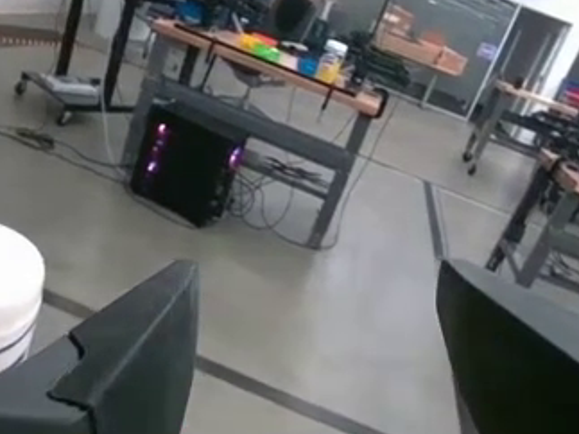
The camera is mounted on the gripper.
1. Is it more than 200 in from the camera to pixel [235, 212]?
no
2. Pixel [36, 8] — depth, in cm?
around 493.3 cm
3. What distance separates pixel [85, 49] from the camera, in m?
around 4.477 m
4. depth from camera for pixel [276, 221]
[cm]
around 326.2 cm
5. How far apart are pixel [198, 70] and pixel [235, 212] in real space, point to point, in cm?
around 100.7 cm
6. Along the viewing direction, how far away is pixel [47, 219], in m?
around 2.438 m
